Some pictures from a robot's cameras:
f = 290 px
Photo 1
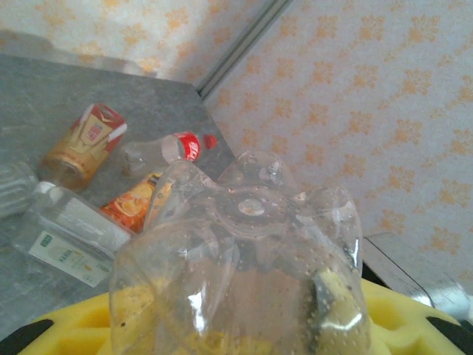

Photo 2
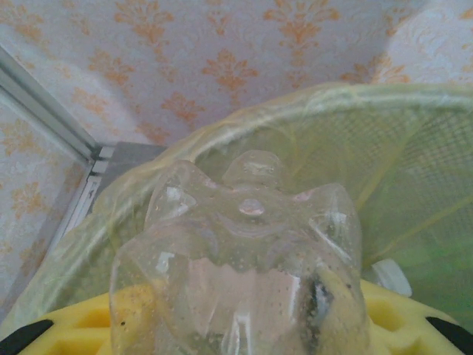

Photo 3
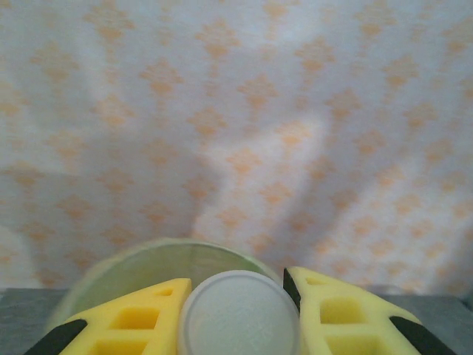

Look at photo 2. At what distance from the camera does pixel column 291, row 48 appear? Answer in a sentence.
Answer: Looking through the camera, pixel column 291, row 48 is about 26 cm away.
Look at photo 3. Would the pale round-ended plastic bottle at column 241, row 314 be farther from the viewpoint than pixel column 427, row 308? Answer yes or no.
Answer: no
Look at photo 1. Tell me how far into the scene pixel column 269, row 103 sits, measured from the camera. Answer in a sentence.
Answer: From the lens, pixel column 269, row 103 is about 74 cm away.
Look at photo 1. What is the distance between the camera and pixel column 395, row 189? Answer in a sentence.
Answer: The distance between the camera and pixel column 395, row 189 comes out to 60 cm.
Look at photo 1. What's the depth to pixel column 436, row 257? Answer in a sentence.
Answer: The distance between the lens and pixel column 436, row 257 is 57 cm.
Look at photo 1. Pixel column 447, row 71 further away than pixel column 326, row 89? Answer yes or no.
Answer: no
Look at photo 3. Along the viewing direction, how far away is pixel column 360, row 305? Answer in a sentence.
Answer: Measured from the camera, pixel column 360, row 305 is 7 cm away.
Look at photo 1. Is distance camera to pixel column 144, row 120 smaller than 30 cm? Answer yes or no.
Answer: no
